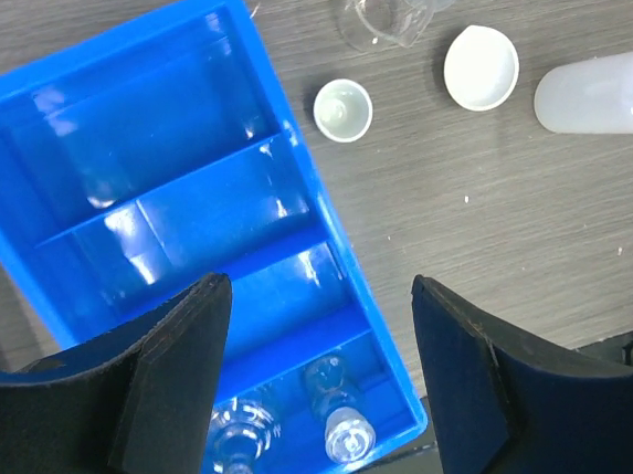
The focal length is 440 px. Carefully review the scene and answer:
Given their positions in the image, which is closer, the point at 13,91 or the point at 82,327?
the point at 13,91

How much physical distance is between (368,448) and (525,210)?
257 mm

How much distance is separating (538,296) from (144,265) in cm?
37.5

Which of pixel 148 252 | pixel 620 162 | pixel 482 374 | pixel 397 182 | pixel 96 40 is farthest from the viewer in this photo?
pixel 620 162

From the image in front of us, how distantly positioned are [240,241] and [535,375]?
1.048 ft

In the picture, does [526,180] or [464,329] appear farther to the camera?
[526,180]

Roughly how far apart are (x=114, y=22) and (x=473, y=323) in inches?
13.32

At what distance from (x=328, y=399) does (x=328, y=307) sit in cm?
7.9

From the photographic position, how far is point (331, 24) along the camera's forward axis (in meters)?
0.341

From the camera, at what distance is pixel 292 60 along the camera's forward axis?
0.343 m

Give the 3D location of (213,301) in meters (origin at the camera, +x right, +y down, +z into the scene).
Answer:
(-0.029, 0.018, 0.125)

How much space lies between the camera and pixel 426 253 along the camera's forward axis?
0.401m

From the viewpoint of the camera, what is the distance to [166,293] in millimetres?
366

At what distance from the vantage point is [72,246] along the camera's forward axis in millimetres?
332

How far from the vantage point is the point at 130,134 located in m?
0.335

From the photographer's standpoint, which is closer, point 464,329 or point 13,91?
point 464,329

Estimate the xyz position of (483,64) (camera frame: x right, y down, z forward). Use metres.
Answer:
(0.139, -0.144, 0.353)

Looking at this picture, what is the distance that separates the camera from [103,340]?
88 millimetres

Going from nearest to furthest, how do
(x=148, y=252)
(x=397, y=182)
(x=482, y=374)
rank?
(x=482, y=374) < (x=148, y=252) < (x=397, y=182)

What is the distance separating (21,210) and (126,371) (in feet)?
0.903

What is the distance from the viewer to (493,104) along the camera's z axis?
0.352 meters

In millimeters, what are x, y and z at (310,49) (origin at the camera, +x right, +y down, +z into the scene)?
(-4, -150, 343)

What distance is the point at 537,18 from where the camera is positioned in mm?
365
